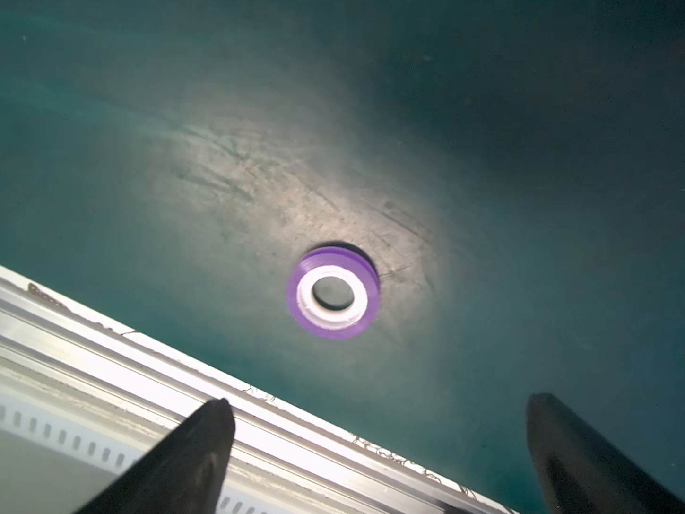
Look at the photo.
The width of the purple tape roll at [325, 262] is 5.2 centimetres.
